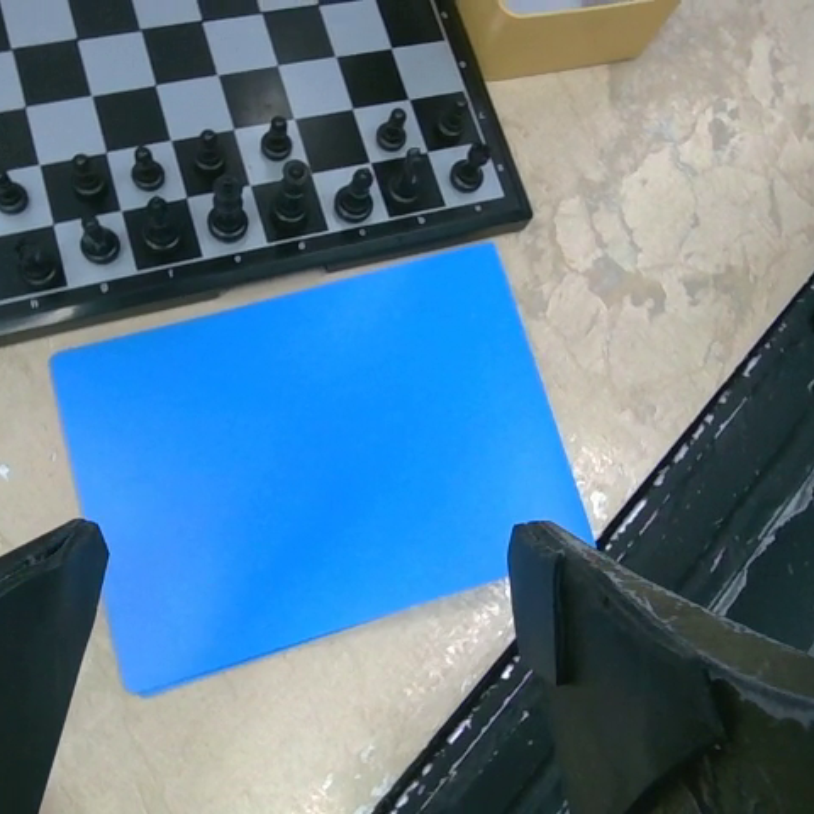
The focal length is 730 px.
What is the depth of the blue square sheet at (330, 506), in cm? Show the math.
Actual size ≈ 15.9 cm
Edges: (276, 298), (361, 623)
Size in the image = √((361 − 276)² + (623 − 298)²) = 336 px
Depth = focal length × actual size / size in the image = 730 × 15.9 / 336 = 34.5 cm
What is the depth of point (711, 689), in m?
0.074
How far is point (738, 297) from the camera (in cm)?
40.9
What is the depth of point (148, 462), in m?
0.334
